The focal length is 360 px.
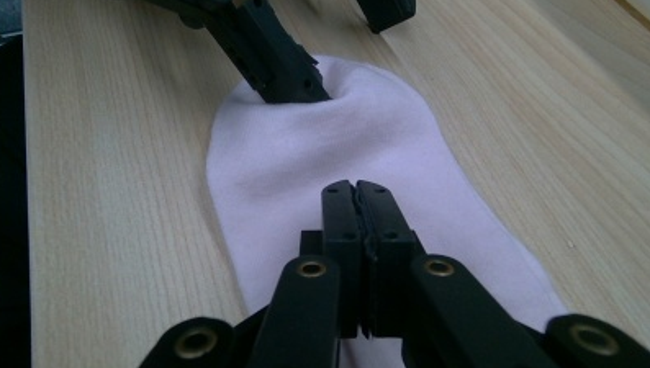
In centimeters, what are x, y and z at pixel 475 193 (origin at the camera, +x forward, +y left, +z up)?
(12.2, -5.1, -0.3)

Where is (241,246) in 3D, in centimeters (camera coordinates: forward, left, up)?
(9.8, 2.3, -1.7)

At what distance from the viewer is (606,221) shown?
0.12m

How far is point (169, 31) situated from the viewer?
156mm

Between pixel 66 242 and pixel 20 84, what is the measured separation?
80 millimetres

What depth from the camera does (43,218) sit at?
11.2 centimetres

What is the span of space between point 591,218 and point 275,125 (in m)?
0.11

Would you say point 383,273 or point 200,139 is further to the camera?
point 200,139

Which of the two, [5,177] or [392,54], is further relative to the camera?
[392,54]

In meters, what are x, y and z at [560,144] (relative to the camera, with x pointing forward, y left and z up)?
(0.137, -0.091, 0.015)

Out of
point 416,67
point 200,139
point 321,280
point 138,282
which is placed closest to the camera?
point 321,280

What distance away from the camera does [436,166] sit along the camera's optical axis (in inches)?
4.51

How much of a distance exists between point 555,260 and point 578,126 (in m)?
0.06

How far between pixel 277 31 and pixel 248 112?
0.085 ft

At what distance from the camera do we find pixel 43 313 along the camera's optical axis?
0.10m

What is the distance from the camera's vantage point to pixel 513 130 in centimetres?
13.9

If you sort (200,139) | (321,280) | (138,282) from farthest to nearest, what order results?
1. (200,139)
2. (138,282)
3. (321,280)

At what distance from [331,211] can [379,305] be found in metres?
0.02

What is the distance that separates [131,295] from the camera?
0.335ft

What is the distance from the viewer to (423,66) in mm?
153

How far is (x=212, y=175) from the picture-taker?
110mm

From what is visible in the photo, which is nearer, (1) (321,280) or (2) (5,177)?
(1) (321,280)

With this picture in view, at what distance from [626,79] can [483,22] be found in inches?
2.58
